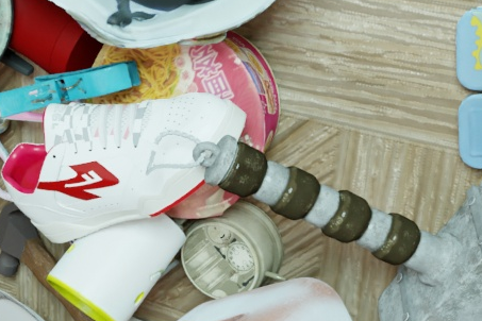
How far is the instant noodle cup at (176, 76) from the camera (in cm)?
86.4
